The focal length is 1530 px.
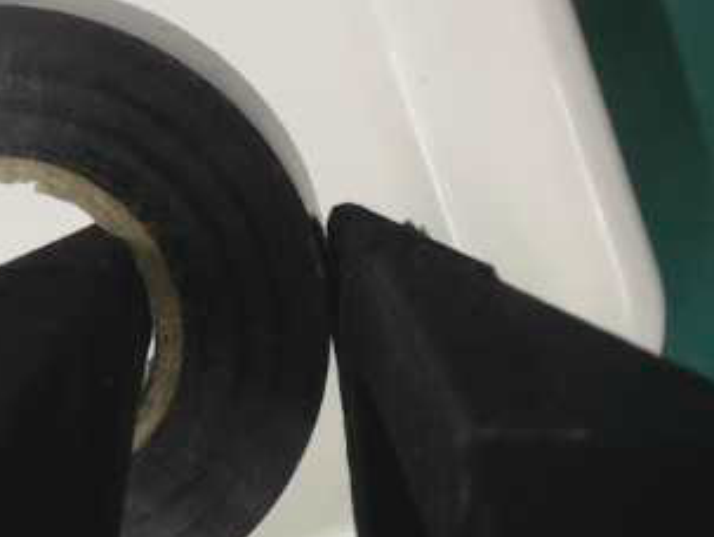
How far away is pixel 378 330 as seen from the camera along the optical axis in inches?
4.48

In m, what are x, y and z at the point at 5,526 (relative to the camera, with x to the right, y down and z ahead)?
(-0.022, 0.017, 0.098)

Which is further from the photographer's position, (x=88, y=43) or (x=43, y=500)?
(x=88, y=43)

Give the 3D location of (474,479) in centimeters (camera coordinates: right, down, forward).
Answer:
(0.6, 1.2, 8.6)

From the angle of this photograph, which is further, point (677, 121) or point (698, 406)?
point (677, 121)

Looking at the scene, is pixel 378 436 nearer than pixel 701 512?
No

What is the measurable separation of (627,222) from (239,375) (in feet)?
0.525

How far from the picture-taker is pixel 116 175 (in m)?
0.135

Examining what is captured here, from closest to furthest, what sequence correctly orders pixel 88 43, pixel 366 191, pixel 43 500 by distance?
1. pixel 43 500
2. pixel 88 43
3. pixel 366 191

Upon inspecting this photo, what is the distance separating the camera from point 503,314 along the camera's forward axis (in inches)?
4.60

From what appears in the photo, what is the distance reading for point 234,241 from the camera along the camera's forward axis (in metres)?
0.139

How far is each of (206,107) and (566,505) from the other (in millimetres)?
63

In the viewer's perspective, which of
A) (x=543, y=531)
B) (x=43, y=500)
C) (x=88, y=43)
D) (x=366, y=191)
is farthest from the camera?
(x=366, y=191)

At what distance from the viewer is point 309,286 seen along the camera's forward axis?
0.473ft

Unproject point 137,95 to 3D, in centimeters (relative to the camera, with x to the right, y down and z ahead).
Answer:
(-1.9, -1.5, 13.3)

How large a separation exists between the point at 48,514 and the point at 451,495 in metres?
0.037

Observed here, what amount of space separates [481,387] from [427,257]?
0.114 feet

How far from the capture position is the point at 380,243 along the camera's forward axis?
13.7 cm

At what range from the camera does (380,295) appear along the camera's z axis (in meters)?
0.125

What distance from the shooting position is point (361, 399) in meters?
0.130

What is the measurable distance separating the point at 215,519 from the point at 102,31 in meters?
0.048

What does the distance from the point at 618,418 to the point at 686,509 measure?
0.012 m

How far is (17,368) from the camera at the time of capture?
105 millimetres
